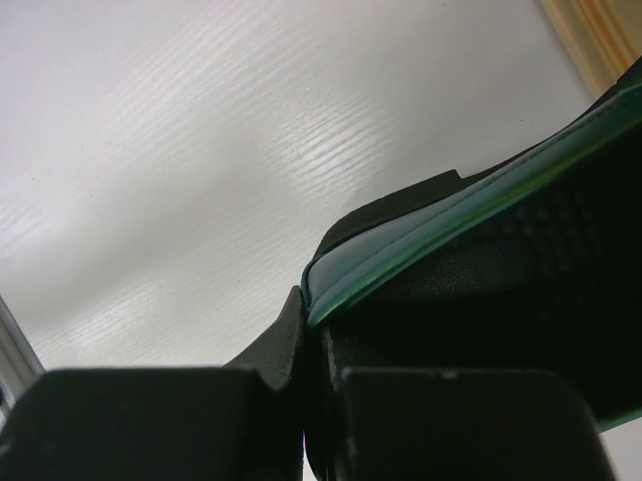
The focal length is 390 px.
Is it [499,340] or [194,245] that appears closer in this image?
[499,340]

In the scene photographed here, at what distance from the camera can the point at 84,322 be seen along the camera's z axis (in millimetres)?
285

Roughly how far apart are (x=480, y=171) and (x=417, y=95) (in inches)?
2.10

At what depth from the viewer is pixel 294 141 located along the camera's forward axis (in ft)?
0.756

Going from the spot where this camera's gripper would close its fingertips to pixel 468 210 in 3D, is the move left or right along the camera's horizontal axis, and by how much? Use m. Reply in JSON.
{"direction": "right", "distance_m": 0.039}

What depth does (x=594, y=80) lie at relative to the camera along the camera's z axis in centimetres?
18.1

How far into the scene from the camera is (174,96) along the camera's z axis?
24.3 centimetres

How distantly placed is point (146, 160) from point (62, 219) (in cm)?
8.3

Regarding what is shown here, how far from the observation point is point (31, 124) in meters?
0.270

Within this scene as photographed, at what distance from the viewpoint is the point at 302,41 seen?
0.725 ft

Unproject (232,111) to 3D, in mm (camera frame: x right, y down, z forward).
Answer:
(-52, -78, 236)

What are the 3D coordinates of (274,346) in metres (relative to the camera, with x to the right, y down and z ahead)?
(-0.010, 0.024, 0.090)

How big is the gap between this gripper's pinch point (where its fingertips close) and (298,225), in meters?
0.094

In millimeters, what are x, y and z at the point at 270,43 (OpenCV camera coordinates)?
(-28, -114, 225)

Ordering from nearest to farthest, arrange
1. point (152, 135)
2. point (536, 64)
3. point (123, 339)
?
point (536, 64) → point (152, 135) → point (123, 339)

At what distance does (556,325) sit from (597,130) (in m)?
0.123

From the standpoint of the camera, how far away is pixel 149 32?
0.240 m

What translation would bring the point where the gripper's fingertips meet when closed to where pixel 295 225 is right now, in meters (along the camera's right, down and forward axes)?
(-0.012, -0.030, 0.089)

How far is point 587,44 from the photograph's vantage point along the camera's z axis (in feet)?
0.584

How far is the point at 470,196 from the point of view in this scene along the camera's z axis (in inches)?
3.93

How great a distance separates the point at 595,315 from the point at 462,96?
126 millimetres

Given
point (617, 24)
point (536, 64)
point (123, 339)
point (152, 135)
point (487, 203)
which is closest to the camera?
point (487, 203)

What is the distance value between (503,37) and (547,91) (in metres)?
0.036

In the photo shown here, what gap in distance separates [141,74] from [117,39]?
1.08 inches

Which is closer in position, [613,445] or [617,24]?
[617,24]

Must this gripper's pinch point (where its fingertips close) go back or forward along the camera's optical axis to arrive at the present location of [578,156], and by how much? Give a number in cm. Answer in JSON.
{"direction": "back", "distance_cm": 5.7}

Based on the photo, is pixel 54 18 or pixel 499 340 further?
pixel 54 18
